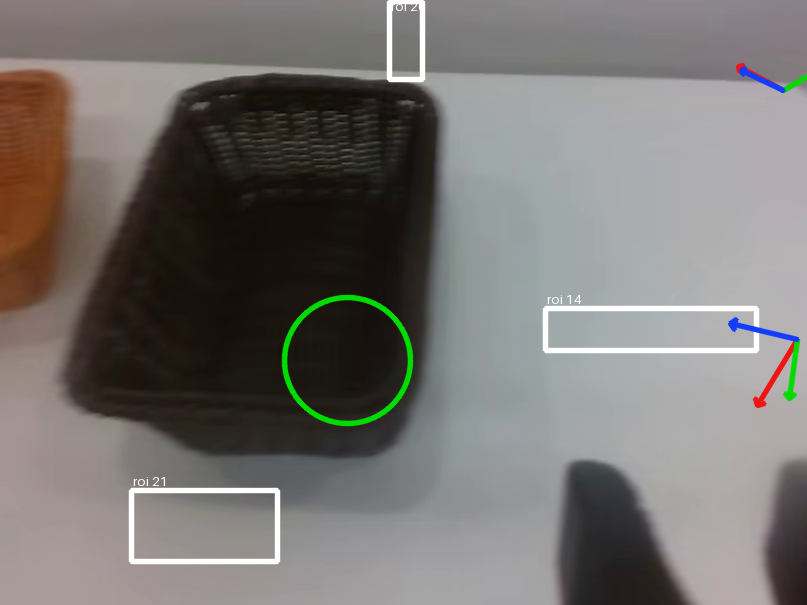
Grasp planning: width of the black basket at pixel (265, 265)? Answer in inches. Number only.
7.5

